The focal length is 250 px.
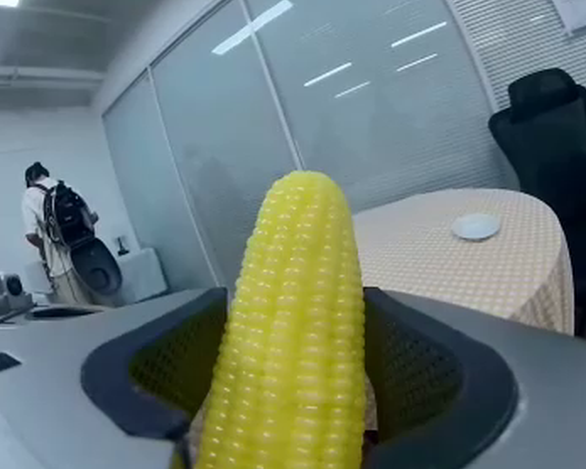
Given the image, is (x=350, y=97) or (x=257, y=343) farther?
(x=350, y=97)

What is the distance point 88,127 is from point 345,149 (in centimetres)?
275.3

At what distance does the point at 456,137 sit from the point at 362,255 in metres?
0.815

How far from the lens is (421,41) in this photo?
0.925 metres

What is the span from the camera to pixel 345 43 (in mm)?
1070

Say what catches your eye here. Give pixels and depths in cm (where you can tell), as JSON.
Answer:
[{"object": "plate", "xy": [475, 226], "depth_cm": 61.6}, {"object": "backpack", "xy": [63, 226]}]

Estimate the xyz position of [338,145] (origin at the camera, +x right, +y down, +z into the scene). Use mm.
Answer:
(252, -474, 1319)

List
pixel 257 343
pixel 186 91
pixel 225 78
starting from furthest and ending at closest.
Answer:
1. pixel 186 91
2. pixel 225 78
3. pixel 257 343

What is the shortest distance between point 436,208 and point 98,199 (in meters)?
2.959

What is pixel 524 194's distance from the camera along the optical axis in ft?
2.138

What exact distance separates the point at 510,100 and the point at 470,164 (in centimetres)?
37.1

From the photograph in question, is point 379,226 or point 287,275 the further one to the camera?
point 379,226

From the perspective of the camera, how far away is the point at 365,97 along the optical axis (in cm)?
115.3

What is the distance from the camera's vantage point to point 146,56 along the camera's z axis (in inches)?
65.58

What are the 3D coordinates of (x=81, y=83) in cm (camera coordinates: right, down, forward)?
(-228.5, -145.7, 192.3)

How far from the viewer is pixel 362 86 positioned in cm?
113.7

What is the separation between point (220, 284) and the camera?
215.5 cm

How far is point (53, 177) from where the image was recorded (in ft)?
6.446
